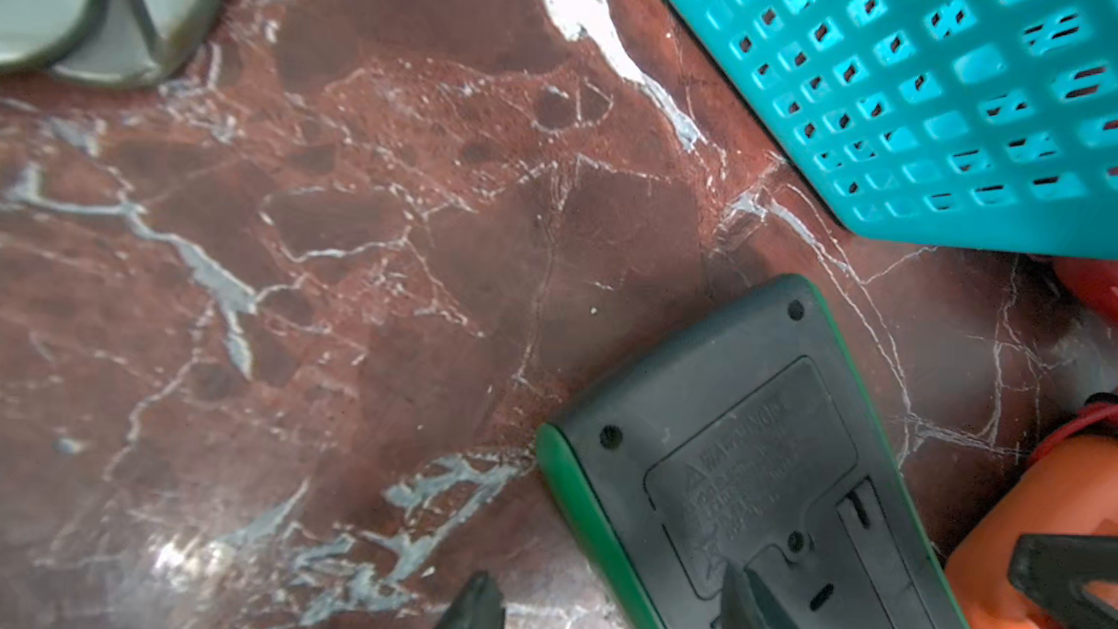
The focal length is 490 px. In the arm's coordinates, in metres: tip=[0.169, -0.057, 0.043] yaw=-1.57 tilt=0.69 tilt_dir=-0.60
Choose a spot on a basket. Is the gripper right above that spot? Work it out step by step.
Basket: pixel (984, 46)
Going straight down, the gripper lands at: (575, 552)
Gap right in the image ≈ 0.069 m
Gap up in the image ≈ 0.102 m
Image right, in the arm's axes = (cos(yaw), sin(yaw)) = (cos(-1.57), sin(-1.57)) = (0.001, -1.000)
Image up, in the arm's axes = (-sin(yaw), cos(yaw)) = (1.000, 0.001)
Move = gap right × image right + gap up × image up = 0.069 × (0.001, -1.000) + 0.102 × (1.000, 0.001) = (0.102, -0.069) m
New position = tip + move = (0.169, -0.057) + (0.102, -0.069) = (0.271, -0.126) m
Distance to move = √(0.102² + (-0.069)²) = 0.123 m
Lined up (within 0.02 m)? 0.123 ≥ 0.02, so no
